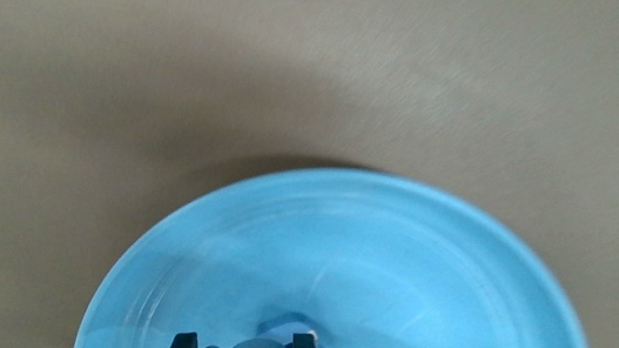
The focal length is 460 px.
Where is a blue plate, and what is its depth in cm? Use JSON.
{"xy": [429, 302], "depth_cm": 18.3}
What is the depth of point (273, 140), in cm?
17.5
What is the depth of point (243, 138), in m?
0.175
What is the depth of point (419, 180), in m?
0.176
